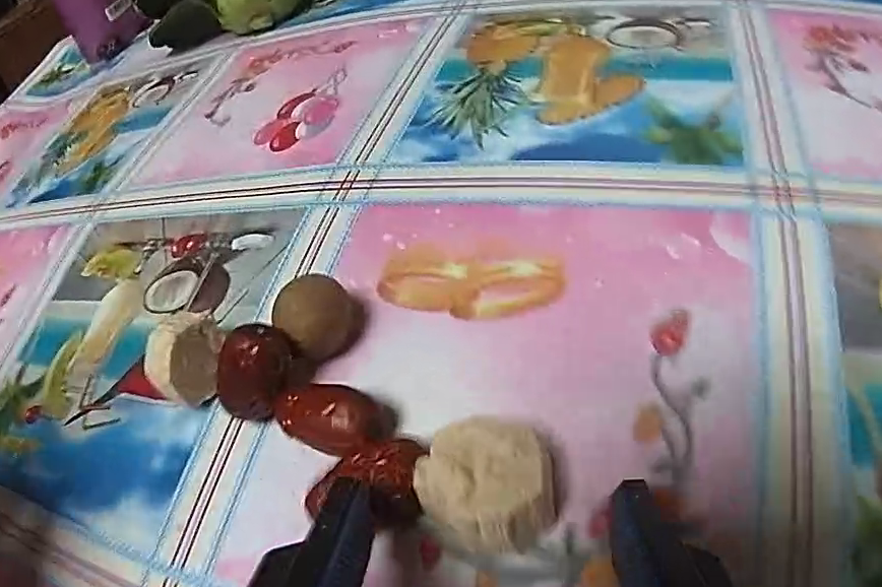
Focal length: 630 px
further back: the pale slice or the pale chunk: The pale slice.
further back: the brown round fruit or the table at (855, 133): The table.
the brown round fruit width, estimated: 2.3 cm.
